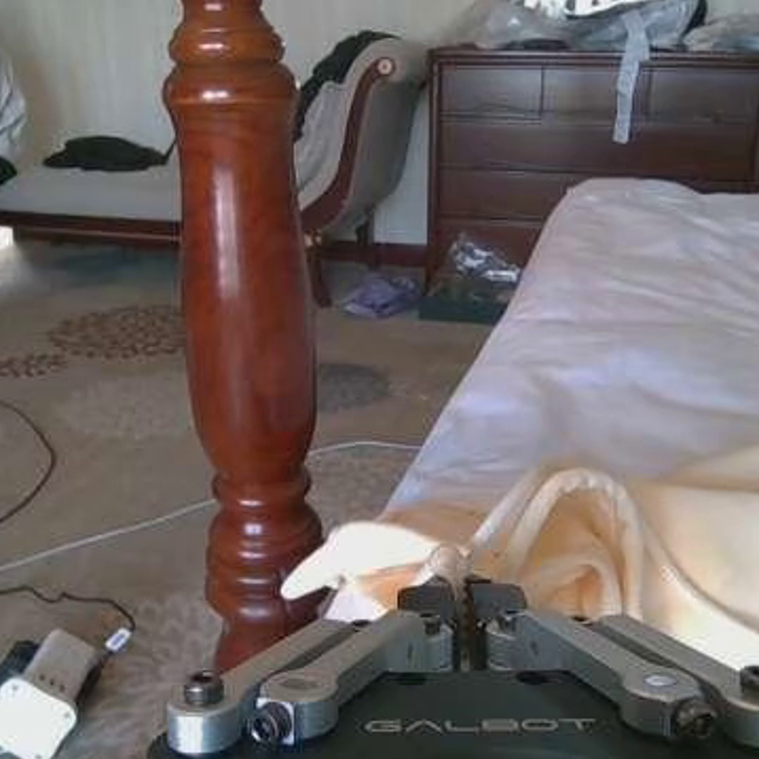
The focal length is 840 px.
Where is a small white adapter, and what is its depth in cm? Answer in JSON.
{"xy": [41, 694], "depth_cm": 104.3}
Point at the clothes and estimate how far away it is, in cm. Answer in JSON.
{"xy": [743, 567], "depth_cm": 26.9}
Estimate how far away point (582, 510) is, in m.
0.283
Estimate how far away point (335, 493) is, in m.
1.753
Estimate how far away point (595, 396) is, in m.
0.594
